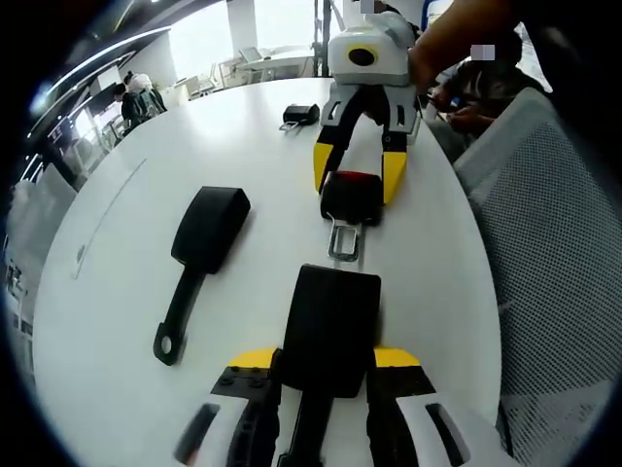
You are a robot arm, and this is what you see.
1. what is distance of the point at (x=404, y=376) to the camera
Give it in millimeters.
72 mm
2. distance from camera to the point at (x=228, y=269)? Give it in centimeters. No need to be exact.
15 cm
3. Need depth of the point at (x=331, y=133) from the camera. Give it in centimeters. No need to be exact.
18 cm
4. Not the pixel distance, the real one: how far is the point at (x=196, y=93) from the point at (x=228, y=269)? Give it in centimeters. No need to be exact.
470 cm
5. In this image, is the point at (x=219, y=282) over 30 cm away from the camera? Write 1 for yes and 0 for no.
0
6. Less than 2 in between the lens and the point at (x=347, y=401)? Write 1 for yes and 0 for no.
0
